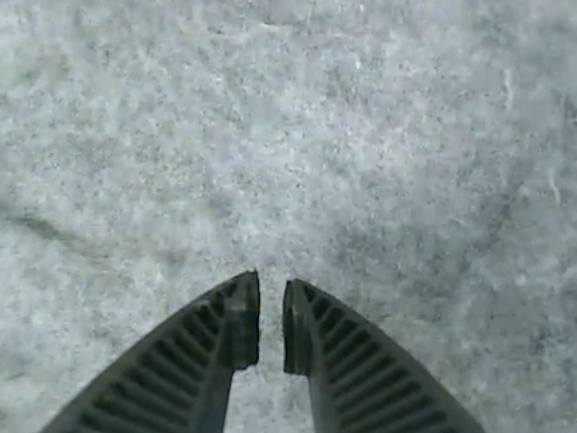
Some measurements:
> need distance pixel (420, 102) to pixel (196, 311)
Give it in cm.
10.3 cm.
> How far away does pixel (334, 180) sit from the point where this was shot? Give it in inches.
7.1 in.
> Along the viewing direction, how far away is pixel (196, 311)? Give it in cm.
11.8 cm.
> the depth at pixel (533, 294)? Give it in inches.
7.0 in.
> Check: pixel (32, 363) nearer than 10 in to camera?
Yes.
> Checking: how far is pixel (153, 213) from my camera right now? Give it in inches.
6.9 in.
